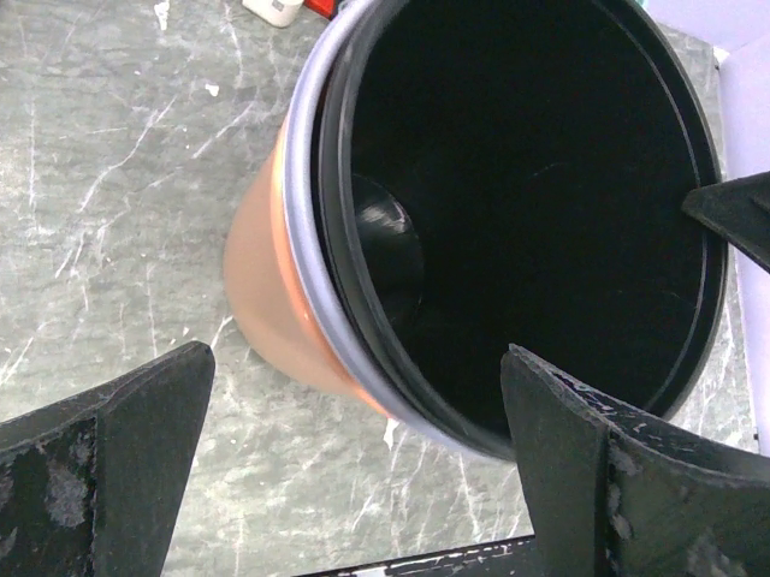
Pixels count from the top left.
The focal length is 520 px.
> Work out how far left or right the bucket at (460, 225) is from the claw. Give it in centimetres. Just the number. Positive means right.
7.1
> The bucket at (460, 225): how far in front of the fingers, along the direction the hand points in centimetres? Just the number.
21.8
